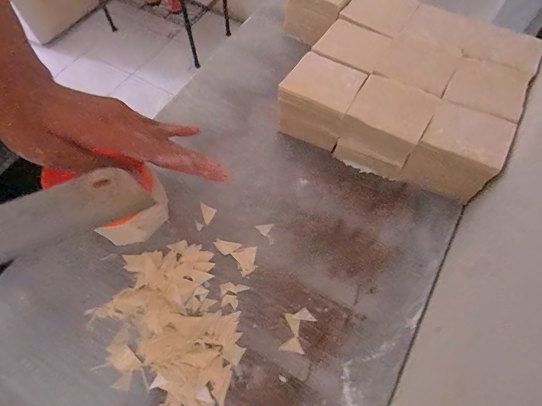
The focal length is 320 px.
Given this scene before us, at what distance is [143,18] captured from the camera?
1.572m

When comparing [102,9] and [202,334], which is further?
[102,9]

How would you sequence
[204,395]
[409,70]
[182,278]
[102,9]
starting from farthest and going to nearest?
[102,9] → [409,70] → [182,278] → [204,395]

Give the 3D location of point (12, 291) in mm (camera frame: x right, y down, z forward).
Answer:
(-255, 87, 316)

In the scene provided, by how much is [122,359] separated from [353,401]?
8.54 inches

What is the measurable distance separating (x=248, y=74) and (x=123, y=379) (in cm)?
40.6

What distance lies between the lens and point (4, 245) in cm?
32.2

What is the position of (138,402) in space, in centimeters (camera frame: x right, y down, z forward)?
(-12.0, 18.2, 29.2)

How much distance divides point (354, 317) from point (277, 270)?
0.294 ft

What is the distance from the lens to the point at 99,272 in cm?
33.7

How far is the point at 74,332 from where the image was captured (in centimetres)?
31.3

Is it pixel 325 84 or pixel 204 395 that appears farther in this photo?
pixel 325 84

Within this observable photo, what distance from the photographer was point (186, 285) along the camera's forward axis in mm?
332

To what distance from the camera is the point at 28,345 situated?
12.01 inches

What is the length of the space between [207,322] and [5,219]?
0.752 ft

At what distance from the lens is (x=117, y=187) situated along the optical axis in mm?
346

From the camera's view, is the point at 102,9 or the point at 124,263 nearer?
the point at 124,263

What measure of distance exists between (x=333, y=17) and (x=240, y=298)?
14.64 inches

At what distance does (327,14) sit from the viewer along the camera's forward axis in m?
0.427

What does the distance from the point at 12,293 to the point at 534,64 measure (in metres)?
0.594

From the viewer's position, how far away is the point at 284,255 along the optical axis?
349 millimetres

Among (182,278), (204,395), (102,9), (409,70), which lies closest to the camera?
(204,395)

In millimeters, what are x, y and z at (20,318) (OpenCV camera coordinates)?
(-242, 112, 311)
